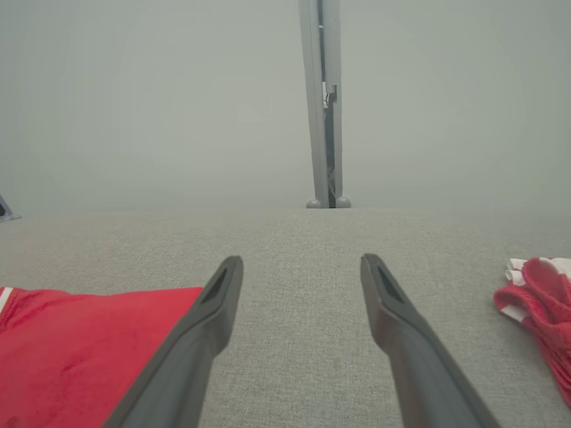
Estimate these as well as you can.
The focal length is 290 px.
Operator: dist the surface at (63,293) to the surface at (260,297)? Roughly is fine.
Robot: 21 cm
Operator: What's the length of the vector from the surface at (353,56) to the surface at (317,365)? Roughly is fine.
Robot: 59 cm
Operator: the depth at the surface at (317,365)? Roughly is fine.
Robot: 22 cm
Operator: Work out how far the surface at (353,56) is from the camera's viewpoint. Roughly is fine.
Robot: 61 cm
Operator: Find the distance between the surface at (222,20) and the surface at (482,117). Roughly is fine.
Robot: 57 cm
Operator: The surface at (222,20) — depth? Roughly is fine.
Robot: 62 cm
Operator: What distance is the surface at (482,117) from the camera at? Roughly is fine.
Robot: 60 cm
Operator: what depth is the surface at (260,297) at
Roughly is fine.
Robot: 29 cm
